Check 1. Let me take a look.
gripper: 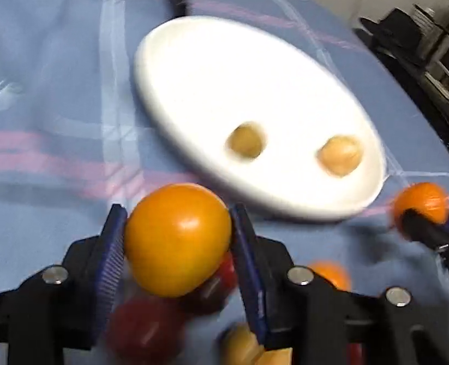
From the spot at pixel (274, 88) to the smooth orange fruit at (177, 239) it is 0.290 metres.
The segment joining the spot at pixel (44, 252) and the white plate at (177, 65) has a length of 0.212 metres.
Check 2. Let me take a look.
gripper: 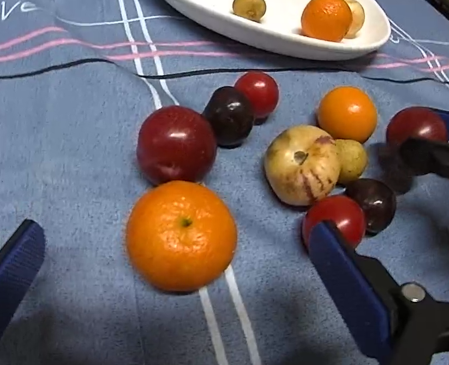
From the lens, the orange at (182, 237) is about 0.118 metres away.
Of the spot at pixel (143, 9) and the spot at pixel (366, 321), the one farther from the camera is the spot at pixel (143, 9).
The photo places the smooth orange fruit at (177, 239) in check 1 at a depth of 0.106 metres.
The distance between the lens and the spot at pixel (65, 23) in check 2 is 0.214 metres.
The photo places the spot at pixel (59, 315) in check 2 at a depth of 0.116 metres.
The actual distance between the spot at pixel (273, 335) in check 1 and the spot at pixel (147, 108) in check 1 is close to 0.223 metres.
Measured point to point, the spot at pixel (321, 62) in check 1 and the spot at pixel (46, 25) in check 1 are 0.371 metres apart.
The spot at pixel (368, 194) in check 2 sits 0.165 metres from the camera.
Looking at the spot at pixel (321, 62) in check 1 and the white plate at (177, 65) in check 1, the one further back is the spot at pixel (321, 62) in check 1.
